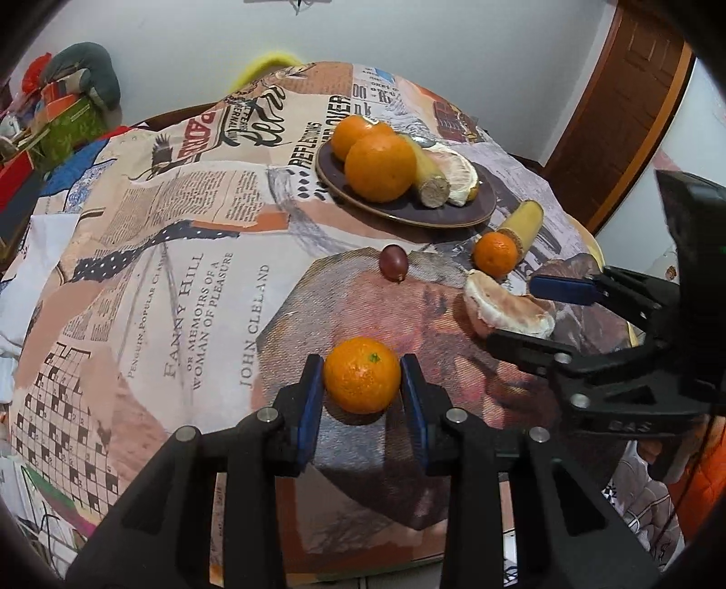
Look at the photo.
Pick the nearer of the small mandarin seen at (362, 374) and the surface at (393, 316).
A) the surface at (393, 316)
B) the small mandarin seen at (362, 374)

B

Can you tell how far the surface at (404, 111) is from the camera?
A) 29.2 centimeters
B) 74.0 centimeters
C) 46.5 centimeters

C

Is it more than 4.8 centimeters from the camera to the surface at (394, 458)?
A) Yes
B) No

A

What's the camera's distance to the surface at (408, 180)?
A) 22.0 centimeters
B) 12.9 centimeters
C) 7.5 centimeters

A

